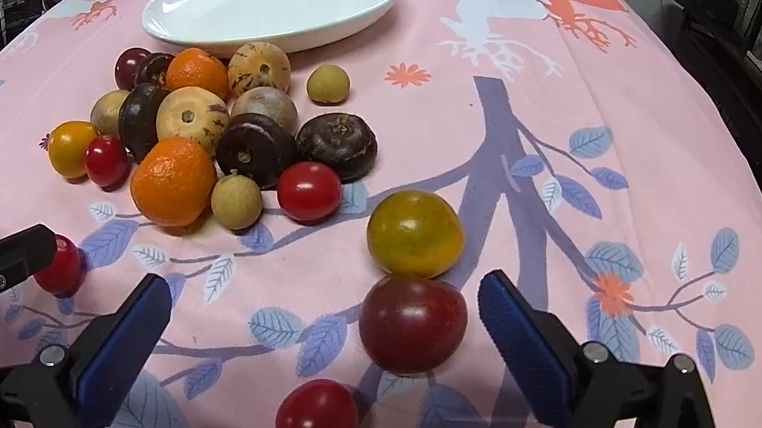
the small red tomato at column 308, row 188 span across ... 3.1 cm
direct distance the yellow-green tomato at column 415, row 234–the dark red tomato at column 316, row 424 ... 8.0 cm
